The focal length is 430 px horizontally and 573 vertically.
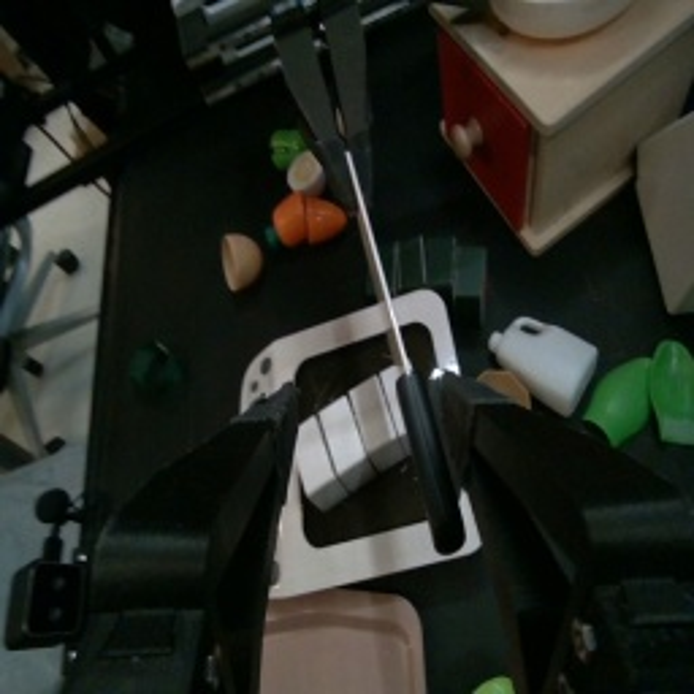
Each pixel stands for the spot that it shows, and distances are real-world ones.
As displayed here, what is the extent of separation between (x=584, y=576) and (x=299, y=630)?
25.9cm

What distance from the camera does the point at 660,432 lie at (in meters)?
0.280

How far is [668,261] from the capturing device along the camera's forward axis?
0.302 meters

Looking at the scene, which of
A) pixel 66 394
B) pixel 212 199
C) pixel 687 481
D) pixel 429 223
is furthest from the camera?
pixel 66 394

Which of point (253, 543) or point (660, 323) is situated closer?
point (253, 543)

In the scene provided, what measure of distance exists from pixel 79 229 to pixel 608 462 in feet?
6.390

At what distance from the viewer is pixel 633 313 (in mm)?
317

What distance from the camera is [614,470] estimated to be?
3.19 inches

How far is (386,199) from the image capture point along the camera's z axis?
16.78 inches

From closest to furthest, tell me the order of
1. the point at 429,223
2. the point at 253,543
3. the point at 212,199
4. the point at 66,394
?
the point at 253,543, the point at 429,223, the point at 212,199, the point at 66,394

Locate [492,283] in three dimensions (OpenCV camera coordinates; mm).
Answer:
(122, -41, 357)

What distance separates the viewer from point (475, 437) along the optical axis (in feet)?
0.386

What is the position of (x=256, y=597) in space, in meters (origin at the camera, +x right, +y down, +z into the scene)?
(-0.022, 0.046, 0.105)

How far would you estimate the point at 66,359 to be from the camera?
4.586 ft

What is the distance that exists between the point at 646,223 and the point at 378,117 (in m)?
0.276

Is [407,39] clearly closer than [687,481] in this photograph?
No

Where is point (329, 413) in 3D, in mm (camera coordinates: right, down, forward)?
(-11, 32, 281)

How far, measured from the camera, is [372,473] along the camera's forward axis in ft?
0.955

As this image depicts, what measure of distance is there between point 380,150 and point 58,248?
1651 millimetres

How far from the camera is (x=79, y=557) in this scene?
362 mm

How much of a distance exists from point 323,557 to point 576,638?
230 mm

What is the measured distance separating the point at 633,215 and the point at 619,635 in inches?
14.18
